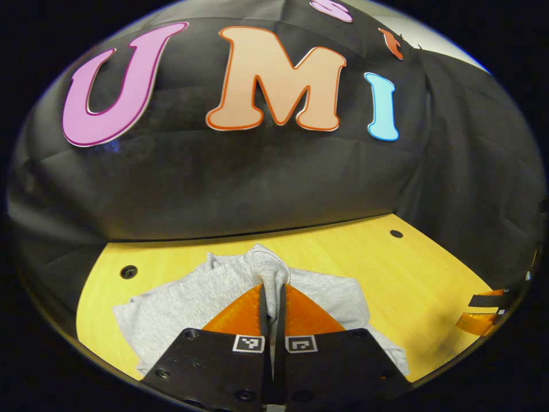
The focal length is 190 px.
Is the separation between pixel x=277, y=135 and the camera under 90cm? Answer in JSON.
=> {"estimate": true}
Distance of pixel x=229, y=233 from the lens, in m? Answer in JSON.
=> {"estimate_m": 0.472}
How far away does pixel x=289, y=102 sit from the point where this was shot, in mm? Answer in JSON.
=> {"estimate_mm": 331}
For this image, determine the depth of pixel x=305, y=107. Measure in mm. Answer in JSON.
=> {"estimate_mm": 346}
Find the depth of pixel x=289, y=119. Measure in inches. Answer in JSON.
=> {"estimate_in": 14.0}
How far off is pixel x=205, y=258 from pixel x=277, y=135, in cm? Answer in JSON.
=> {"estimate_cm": 37.1}
